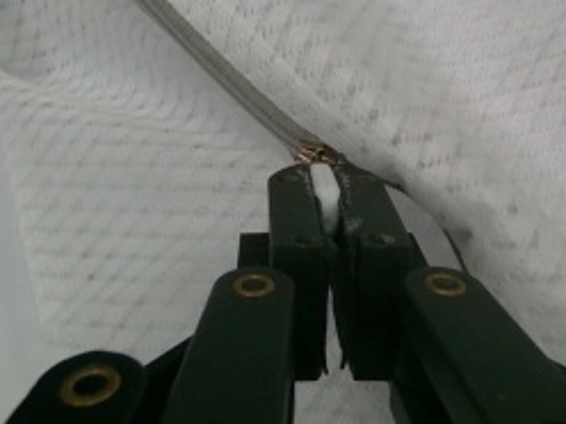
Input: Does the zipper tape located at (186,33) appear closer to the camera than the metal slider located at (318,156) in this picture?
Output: no
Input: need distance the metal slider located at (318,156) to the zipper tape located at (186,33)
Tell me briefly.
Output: Close to 56 millimetres.
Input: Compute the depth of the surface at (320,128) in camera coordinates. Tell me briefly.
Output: Maybe 114 millimetres.
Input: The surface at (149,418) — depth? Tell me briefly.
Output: Estimated at 59 millimetres.
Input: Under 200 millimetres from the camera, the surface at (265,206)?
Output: yes
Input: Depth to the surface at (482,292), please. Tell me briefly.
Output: Approximately 70 millimetres.
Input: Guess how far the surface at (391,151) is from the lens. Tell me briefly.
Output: The camera is 101 millimetres from the surface at (391,151).
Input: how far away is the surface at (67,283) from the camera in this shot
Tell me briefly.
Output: It's roughly 142 millimetres from the lens.
